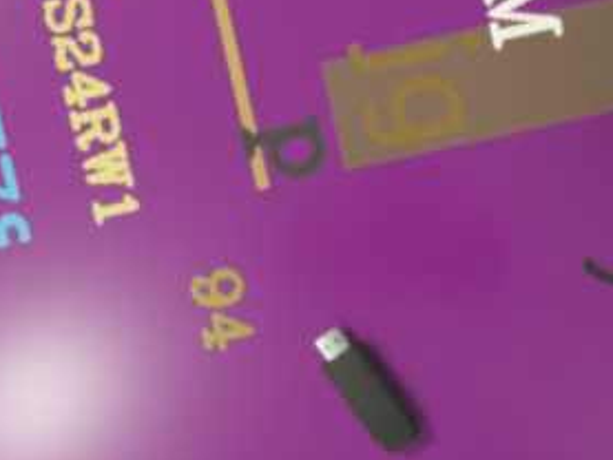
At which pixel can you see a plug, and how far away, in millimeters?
(368, 392), 245 millimeters

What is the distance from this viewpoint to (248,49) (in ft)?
0.792

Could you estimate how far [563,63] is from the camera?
9.14 inches

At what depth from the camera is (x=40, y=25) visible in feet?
0.811

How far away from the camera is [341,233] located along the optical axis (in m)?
0.246

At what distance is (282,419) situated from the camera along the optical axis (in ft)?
0.839

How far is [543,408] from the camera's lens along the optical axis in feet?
0.809

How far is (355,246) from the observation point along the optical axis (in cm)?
24.6
